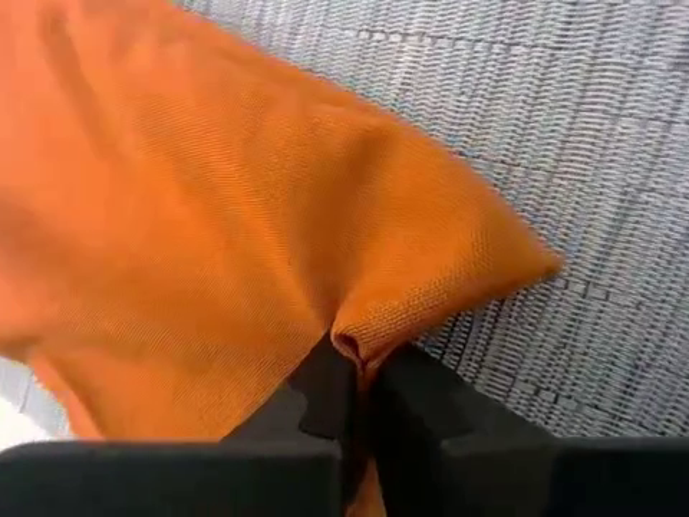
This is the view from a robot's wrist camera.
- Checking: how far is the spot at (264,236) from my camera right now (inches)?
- 4.6 inches
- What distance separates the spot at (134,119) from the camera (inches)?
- 5.2 inches
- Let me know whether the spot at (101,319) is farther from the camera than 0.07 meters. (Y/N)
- Y
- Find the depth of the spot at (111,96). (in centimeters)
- 13.7 centimeters
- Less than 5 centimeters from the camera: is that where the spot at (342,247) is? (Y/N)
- N
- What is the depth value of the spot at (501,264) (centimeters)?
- 9.4 centimeters
